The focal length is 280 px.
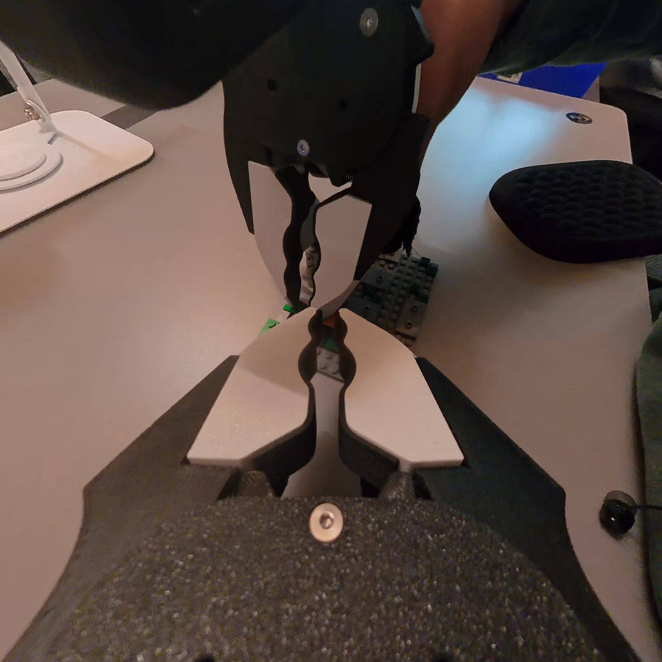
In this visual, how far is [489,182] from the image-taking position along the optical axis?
0.307 metres

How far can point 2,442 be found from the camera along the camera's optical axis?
155 mm

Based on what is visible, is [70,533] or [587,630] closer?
[587,630]

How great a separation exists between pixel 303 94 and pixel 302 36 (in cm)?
1.5

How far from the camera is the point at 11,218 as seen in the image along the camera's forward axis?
0.241 m

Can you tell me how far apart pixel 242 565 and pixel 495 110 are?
0.563 m

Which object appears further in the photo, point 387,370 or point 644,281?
point 644,281

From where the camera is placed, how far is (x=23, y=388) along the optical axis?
171 millimetres

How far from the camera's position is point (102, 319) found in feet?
0.650

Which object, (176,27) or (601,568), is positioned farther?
(601,568)

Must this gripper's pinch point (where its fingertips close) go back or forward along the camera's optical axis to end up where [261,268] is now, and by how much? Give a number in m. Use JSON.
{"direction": "forward", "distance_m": 0.086}

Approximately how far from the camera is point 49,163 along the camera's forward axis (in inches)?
10.90

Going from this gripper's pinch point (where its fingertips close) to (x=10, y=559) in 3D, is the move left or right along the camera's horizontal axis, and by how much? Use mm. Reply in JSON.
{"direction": "left", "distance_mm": 148}

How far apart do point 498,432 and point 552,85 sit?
2.309 ft

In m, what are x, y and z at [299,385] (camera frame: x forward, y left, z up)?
(0.083, 0.009, -0.016)

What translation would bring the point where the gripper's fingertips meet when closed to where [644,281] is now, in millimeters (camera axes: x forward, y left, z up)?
(96, -271, 34)

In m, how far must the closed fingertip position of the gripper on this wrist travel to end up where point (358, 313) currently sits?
0.063

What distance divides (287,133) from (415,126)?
0.051m

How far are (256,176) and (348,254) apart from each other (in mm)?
59

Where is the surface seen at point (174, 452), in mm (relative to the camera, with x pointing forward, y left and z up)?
(64, 36, -28)

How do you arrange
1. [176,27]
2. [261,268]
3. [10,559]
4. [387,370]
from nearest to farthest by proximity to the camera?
1. [176,27]
2. [387,370]
3. [10,559]
4. [261,268]

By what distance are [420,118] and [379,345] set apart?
8.0 cm

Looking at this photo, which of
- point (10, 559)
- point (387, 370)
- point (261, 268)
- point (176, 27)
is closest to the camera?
point (176, 27)

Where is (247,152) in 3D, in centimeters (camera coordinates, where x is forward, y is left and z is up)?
(13.1, 3.9, 8.4)

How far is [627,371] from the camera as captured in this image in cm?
19.4

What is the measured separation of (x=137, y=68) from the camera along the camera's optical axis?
0.128 feet

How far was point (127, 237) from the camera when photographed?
0.792 ft
